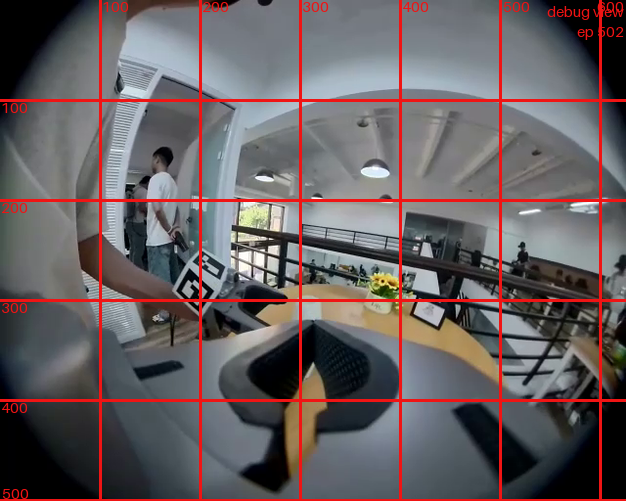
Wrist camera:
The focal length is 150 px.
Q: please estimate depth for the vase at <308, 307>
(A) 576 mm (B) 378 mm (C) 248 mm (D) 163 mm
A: C
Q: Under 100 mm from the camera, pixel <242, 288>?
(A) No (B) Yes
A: A
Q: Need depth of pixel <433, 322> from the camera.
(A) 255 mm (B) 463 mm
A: B
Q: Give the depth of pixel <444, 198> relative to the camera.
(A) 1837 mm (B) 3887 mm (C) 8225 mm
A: B
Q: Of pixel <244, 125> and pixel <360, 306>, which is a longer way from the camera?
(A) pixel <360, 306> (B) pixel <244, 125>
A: B
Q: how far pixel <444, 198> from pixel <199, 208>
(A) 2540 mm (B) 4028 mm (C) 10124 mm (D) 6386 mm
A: D
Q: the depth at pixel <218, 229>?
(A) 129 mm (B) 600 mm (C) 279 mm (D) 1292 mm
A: D
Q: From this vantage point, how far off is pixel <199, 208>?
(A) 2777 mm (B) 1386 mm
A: B
